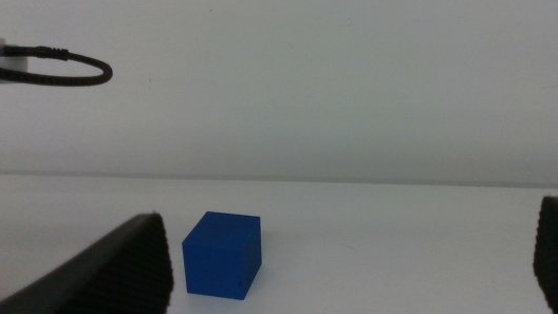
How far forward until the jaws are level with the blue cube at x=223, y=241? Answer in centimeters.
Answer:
~24.6 cm
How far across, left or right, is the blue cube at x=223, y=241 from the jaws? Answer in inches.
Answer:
left by 4.0 in
